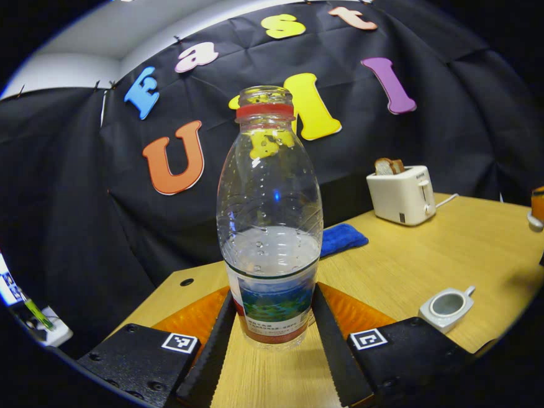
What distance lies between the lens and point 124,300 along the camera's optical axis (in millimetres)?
574

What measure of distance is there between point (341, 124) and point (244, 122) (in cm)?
64.5

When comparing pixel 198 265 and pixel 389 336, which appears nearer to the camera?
pixel 389 336

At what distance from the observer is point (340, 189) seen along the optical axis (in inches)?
25.39

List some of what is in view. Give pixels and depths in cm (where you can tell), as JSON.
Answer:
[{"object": "small white teapot", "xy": [445, 307]}, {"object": "wooden table", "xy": [438, 257], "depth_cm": 27.1}, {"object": "uncapped clear water bottle", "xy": [269, 226]}]

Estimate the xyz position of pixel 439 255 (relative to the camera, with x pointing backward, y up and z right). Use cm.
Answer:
(-27.2, -11.3, 32.9)

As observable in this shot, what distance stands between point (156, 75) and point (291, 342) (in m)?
1.23

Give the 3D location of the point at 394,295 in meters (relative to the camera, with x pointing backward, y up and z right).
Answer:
(-0.240, -0.164, 0.194)

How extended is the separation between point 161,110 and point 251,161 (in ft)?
2.95

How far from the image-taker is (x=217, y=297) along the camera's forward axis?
0.12m

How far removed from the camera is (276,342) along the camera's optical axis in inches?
4.44

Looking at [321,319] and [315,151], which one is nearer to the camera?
[321,319]

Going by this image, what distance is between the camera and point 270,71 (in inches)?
24.53

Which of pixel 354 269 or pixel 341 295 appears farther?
pixel 354 269

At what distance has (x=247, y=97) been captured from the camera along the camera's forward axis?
3.65 inches

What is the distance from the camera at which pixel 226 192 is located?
3.94 inches

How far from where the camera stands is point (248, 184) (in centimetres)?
9.4

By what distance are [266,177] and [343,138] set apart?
63.3 centimetres
